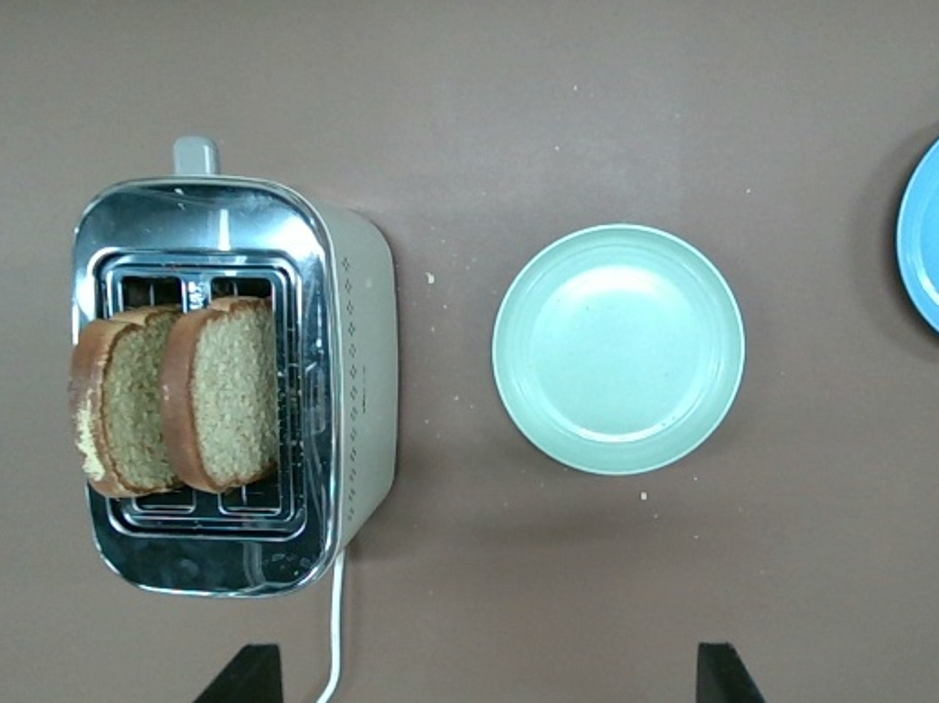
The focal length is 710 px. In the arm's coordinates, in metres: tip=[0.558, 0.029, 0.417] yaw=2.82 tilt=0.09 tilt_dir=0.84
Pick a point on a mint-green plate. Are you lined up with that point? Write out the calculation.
Mint-green plate: at (616, 329)
Where the gripper would land: (541, 381)
Error right in the image ≈ 0.061 m
Error up in the image ≈ 0.040 m
Image right, in the arm's axes = (cos(yaw), sin(yaw)) = (cos(2.82), sin(2.82)) = (-0.949, 0.316)
Image up, in the arm's axes = (-sin(yaw), cos(yaw)) = (-0.316, -0.949)
Move = error right × image right + error up × image up = 0.061 × (-0.949, 0.316) + 0.040 × (-0.316, -0.949) = (-0.071, -0.019) m
Goal = tip + move = (0.558, 0.029) + (-0.071, -0.019) = (0.487, 0.010) m
Distance to move = √((-0.071)² + (-0.019)²) = 0.073 m
Lined up (within 0.02 m)? 0.073 ≥ 0.02, so no
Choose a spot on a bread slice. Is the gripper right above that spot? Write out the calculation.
Bread slice: at (222, 431)
Where the gripper would land: (541, 381)
Error right in the image ≈ -0.169 m
Error up in the image ≈ 0.007 m (measured parallel to the ground, though from here the point appears below the landing spot)
Image right, in the arm's axes = (cos(yaw), sin(yaw)) = (cos(2.82), sin(2.82)) = (-0.949, 0.316)
Image up, in the arm's axes = (-sin(yaw), cos(yaw)) = (-0.316, -0.949)
Move = error right × image right + error up × image up = -0.169 × (-0.949, 0.316) + 0.007 × (-0.316, -0.949) = (0.158, -0.060) m
Goal = tip + move = (0.558, 0.029) + (0.158, -0.060) = (0.716, -0.031) m
Distance to move = √(0.158² + (-0.060)²) = 0.169 m
Lined up (within 0.02 m)? 0.169 ≥ 0.02, so no
